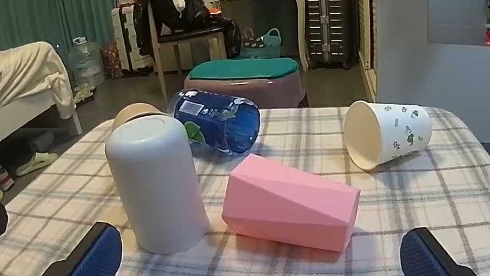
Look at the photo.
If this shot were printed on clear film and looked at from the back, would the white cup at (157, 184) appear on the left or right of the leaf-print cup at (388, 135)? Right
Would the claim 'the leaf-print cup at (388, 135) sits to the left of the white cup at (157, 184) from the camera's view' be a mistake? Yes
